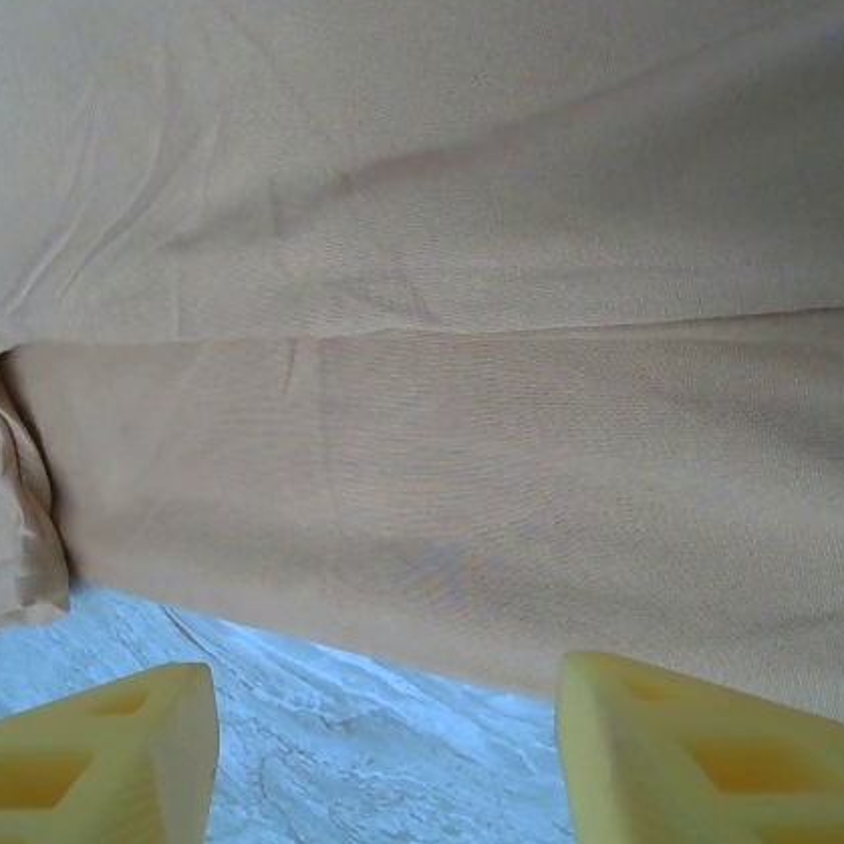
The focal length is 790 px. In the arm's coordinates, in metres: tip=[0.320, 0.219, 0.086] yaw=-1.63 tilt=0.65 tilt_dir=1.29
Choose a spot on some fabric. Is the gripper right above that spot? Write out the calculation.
Fabric: at (488, 293)
Going straight down, the gripper lands at: (609, 488)
Offset right in the picture ≈ -0.026 m
Offset up in the picture ≈ 0.035 m
Picture right, in the arm's axes = (cos(yaw), sin(yaw)) = (cos(-1.63), sin(-1.63)) = (-0.059, -0.998)
Picture up, in the arm's axes = (-sin(yaw), cos(yaw)) = (0.998, -0.059)
Move = offset right × picture right + offset up × picture up = -0.026 × (-0.059, -0.998) + 0.035 × (0.998, -0.059) = (0.036, 0.024) m
Target = tip + move = (0.320, 0.219) + (0.036, 0.024) = (0.356, 0.243) m
Length of the move = √(0.036² + 0.024²) = 0.043 m
Lined up (within 0.02 m)? 0.043 ≥ 0.02, so no
